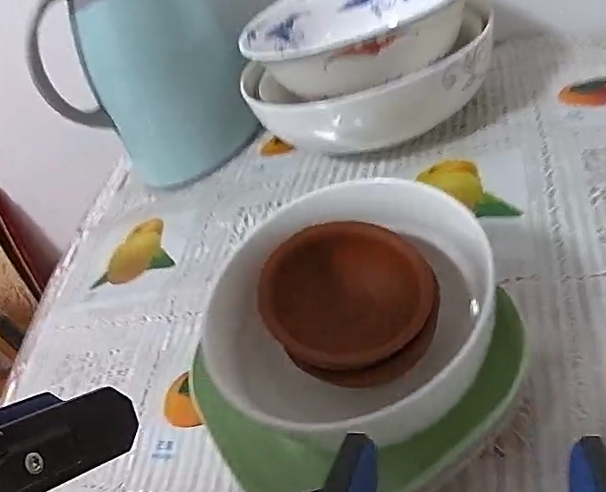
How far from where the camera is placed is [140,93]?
1.419ft

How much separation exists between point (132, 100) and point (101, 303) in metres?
0.162

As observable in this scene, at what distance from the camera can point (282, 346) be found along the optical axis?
0.765 ft

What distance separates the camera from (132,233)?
0.461 meters

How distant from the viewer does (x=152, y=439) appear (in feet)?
0.994

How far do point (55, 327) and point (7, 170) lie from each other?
415 millimetres

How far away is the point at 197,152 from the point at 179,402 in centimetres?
23.3

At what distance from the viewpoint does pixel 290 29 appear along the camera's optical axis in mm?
451

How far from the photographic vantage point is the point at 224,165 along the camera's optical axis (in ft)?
1.587

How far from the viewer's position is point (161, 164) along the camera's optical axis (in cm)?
47.8

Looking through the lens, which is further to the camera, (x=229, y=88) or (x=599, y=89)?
(x=229, y=88)

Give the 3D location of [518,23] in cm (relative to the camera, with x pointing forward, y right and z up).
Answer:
(46.7, 19.0, 21.7)

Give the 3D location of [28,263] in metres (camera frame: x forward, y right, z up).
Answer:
(0.792, -0.438, -0.013)

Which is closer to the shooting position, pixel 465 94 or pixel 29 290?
pixel 465 94

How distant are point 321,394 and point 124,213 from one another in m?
0.342

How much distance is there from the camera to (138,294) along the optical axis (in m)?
0.398

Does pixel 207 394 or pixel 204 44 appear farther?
pixel 204 44

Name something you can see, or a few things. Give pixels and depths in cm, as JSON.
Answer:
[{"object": "blue-patterned bowl", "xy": [362, 14], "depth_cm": 46.2}, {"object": "green plate", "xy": [463, 416], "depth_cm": 19.5}, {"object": "brown clay bowl", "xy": [345, 290], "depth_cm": 23.6}, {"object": "larger white bowl", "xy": [372, 102], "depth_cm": 33.7}, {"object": "light blue jug", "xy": [149, 58], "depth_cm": 41.7}]
